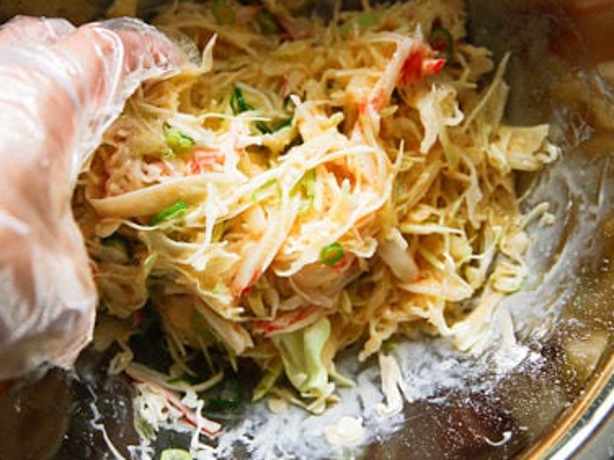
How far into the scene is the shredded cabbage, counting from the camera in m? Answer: 0.421 m
